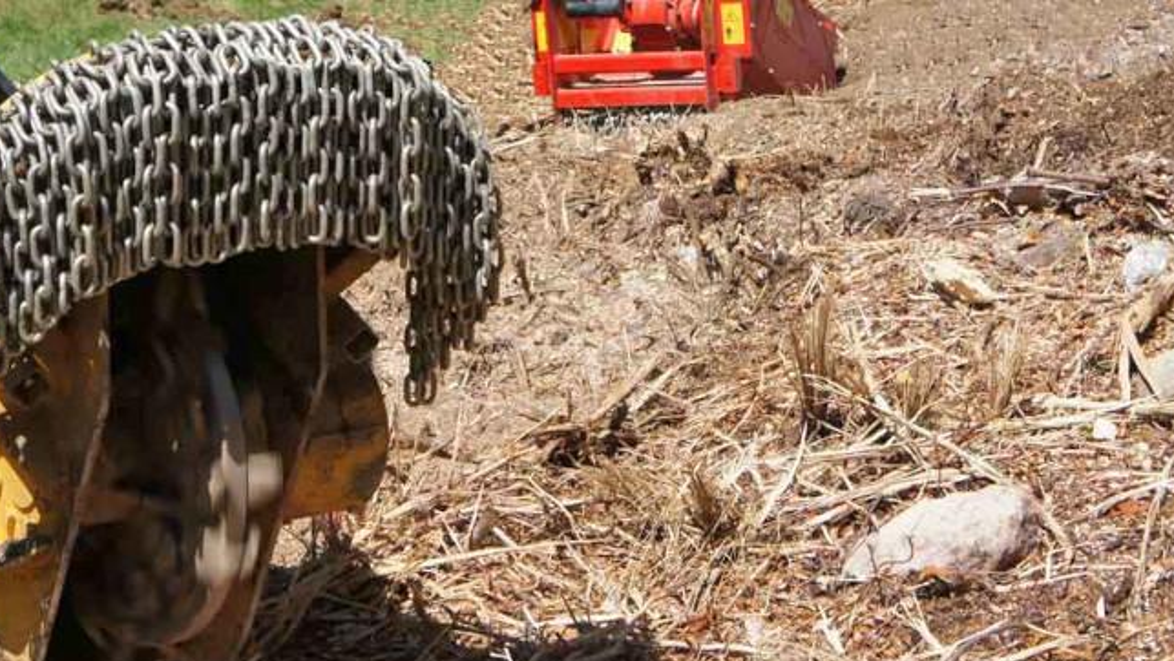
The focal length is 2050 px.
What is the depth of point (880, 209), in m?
6.05
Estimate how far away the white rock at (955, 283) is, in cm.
545.3
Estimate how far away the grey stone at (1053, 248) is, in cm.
562.9
